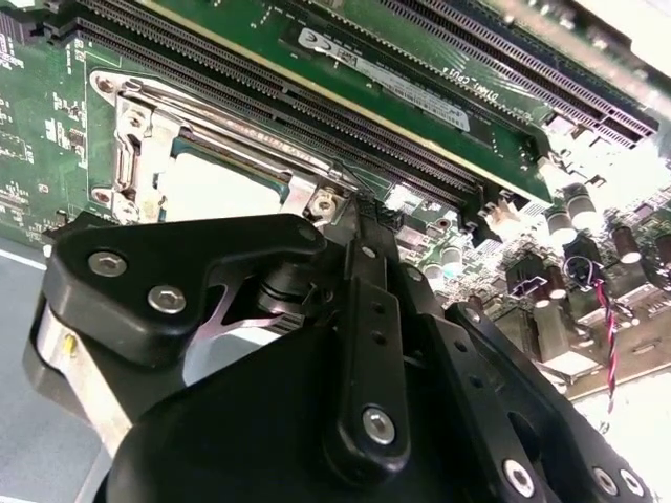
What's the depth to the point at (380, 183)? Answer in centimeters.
14.8 cm
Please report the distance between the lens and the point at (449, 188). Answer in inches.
5.6 in
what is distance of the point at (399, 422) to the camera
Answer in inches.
2.6 in
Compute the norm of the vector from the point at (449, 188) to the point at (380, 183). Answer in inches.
0.9 in
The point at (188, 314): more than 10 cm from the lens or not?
no
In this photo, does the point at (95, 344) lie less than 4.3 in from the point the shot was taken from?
yes
